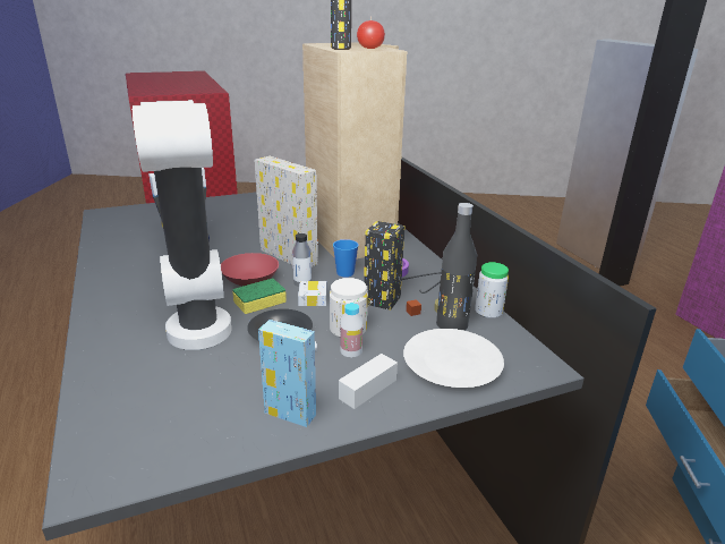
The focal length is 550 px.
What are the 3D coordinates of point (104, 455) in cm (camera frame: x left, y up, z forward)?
(43.5, -30.9, 92.5)

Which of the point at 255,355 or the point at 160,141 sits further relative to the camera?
the point at 255,355

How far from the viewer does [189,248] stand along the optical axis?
1081mm

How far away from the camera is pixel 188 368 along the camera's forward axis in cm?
113.8

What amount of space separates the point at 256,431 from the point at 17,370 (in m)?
1.967

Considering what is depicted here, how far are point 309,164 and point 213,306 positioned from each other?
63.0 cm

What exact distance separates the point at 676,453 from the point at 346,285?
3.703ft

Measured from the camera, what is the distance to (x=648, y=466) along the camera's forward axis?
2001 millimetres

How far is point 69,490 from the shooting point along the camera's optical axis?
2.818 feet

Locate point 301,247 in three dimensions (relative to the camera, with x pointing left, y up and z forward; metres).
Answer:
(0.156, 0.063, 1.415)

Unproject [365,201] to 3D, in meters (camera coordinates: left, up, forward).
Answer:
(-0.008, 0.200, 1.550)

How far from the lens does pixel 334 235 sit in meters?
1.589

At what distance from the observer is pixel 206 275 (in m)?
1.146

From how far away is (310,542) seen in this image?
66.80 inches

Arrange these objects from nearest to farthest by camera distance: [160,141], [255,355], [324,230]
[160,141]
[255,355]
[324,230]

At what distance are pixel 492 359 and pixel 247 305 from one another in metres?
0.585

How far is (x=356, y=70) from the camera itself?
137.7cm

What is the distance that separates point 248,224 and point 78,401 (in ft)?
2.969

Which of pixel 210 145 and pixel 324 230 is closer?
pixel 210 145

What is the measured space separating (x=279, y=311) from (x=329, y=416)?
14.63 inches

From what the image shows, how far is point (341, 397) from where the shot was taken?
1056 millimetres

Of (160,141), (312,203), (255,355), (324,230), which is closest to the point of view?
(160,141)
